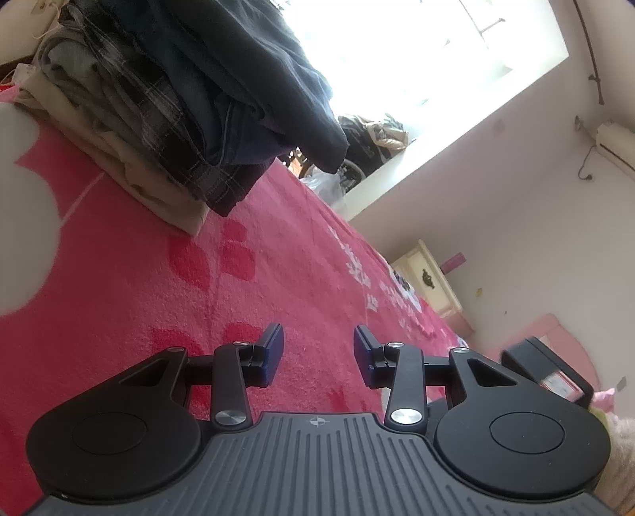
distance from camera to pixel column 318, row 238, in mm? approx. 495 mm
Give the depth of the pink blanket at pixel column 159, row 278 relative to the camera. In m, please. approx. 0.190 m
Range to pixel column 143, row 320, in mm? approx. 162 mm
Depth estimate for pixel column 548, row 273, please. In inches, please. approx. 56.8 in
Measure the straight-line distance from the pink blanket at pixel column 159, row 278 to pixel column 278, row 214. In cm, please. approx. 25.6 cm
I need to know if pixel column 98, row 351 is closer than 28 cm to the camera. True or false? true
